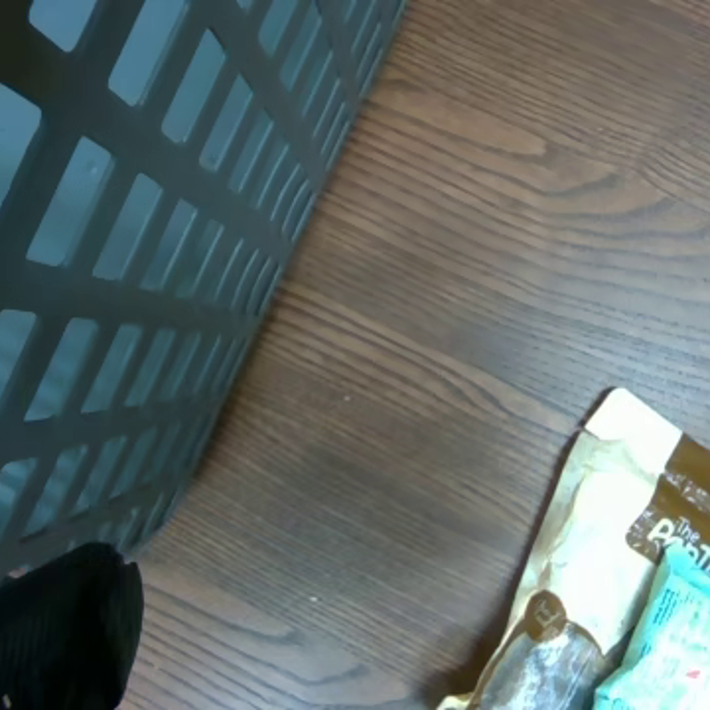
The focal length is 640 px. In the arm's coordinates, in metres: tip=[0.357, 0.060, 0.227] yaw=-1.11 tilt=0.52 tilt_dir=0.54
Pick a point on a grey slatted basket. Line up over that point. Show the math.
Grey slatted basket: at (73, 265)
Going straight down, the gripper lands at: (456, 451)
Gap right in the picture ≈ -0.083 m
Gap up in the picture ≈ 0.057 m
Picture right, in the arm's axes = (cos(yaw), sin(yaw)) = (cos(-1.11), sin(-1.11)) = (0.445, -0.896)
Picture up, in the arm's axes = (-sin(yaw), cos(yaw)) = (0.896, 0.445)
Move = gap right × picture right + gap up × picture up = -0.083 × (0.445, -0.896) + 0.057 × (0.896, 0.445) = (0.014, 0.100) m
New position = tip + move = (0.357, 0.060) + (0.014, 0.100) = (0.371, 0.160) m
Length of the move = √(0.014² + 0.100²) = 0.101 m
Lined up before the move (within 0.02 m)? 0.101 ≥ 0.02, so no
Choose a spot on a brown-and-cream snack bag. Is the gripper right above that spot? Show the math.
Brown-and-cream snack bag: at (653, 494)
Going straight down, the gripper lands at: (456, 451)
Gap right in the picture ≈ 0.096 m
Gap up in the picture ≈ -0.018 m
Picture right, in the arm's axes = (cos(yaw), sin(yaw)) = (cos(-1.11), sin(-1.11)) = (0.445, -0.896)
Picture up, in the arm's axes = (-sin(yaw), cos(yaw)) = (0.896, 0.445)
Move = gap right × picture right + gap up × picture up = 0.096 × (0.445, -0.896) + (-0.018) × (0.896, 0.445) = (0.027, -0.094) m
New position = tip + move = (0.357, 0.060) + (0.027, -0.094) = (0.384, -0.034) m
Length of the move = √(0.027² + (-0.094)²) = 0.098 m
Lined up (within 0.02 m)? 0.098 ≥ 0.02, so no
